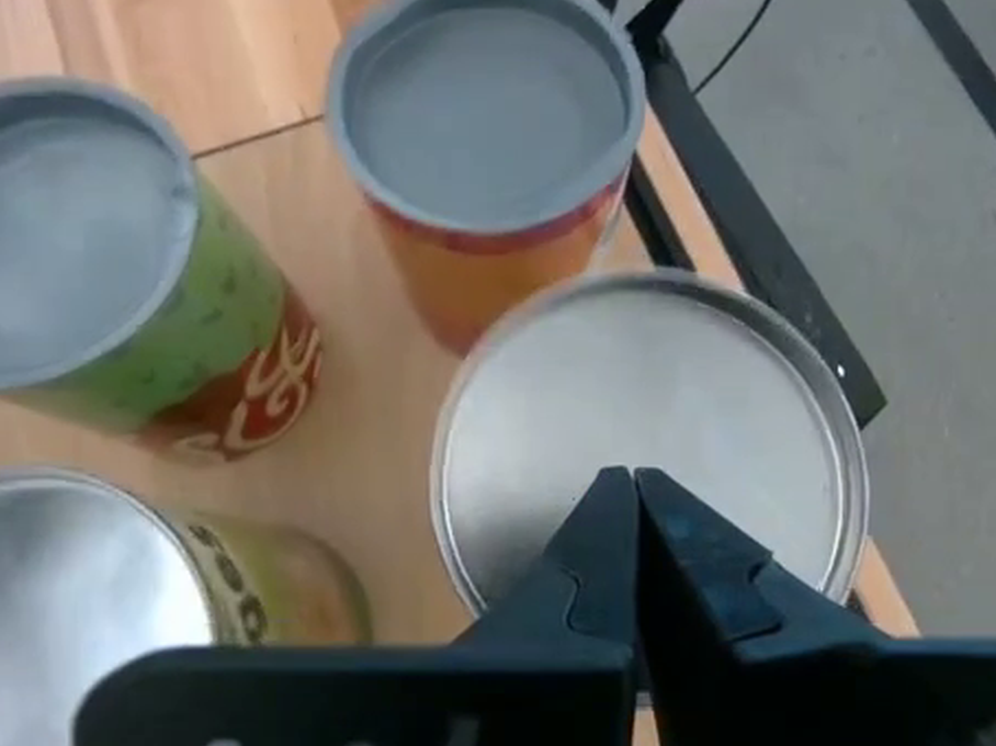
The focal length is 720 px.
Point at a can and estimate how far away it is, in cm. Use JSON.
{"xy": [483, 93], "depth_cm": 15.8}
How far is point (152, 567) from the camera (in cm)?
10.9
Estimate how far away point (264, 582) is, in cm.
12.8
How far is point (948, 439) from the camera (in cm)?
117.5
